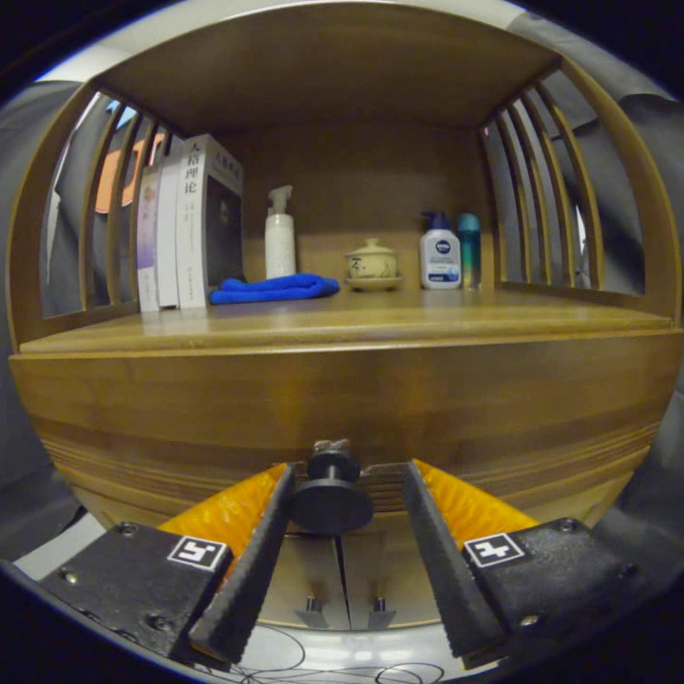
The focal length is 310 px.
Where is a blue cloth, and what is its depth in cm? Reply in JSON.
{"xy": [300, 286], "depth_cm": 33.6}
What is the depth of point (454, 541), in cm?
7.6
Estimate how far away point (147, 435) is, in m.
0.146
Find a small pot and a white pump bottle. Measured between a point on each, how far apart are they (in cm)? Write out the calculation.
Small pot: at (372, 259), depth ~ 39.0 cm
White pump bottle: at (279, 224), depth ~ 41.1 cm
Gap in the image plane ~ 15.3 cm
Depth gap = 41.1 - 39.0 = 2.1 cm
Distance = sqrt(gap in the image plane**2 + depth gap**2) = sqrt(15.3**2 + 2.1**2) = 15.4 cm
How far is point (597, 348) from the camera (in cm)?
13.2
